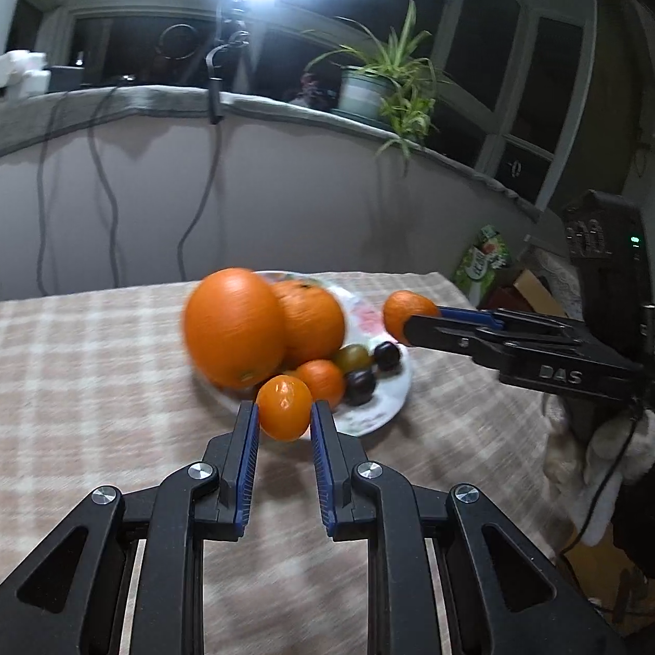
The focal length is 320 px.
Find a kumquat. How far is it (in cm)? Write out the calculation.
Pixel: (285, 407)
Edge pixels: (278, 440), (288, 375)
Span in pixels = sqrt((288 - 278)^2 + (440 - 375)^2) = 66 px
Actual span: about 2.7 cm
Distance from the camera = focal length * actual span / span in pixels = 320 * 2.7 / 66 = 13.1 cm
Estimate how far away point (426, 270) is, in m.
0.772
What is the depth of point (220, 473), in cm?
8.0
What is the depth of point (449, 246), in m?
0.747
